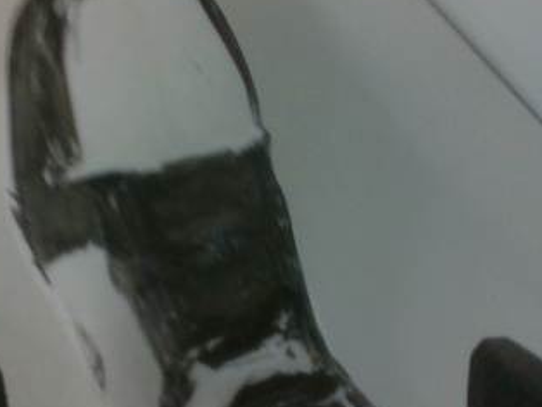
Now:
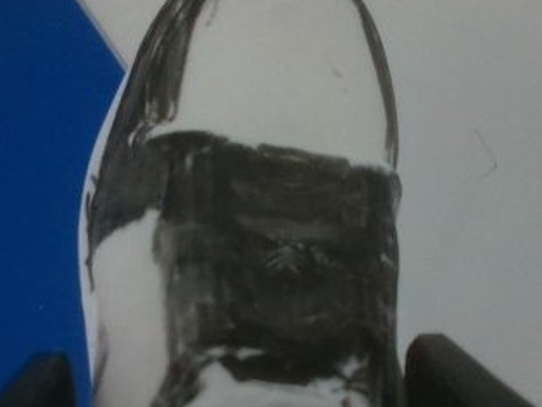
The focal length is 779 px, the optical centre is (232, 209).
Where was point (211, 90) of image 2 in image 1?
moved
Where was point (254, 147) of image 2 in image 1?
moved
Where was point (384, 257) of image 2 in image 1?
moved
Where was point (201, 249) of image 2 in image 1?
moved
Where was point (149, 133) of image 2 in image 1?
moved
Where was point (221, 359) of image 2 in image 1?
moved
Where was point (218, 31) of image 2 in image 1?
moved
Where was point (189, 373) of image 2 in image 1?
moved
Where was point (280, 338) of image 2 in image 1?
moved
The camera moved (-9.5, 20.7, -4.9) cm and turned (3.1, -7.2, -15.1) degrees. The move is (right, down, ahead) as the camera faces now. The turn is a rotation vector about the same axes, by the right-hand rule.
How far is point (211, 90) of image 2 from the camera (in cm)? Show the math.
Match in image 1: it moved, so can't triangulate
Depth by eye ~ 11.0 cm
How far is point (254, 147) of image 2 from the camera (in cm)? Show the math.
Match in image 1: it moved, so can't triangulate
Depth by eye ~ 10.9 cm
